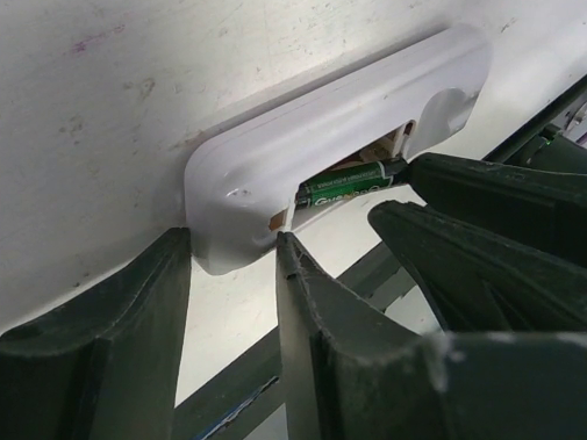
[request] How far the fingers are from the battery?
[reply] Distance is 1.6 inches.
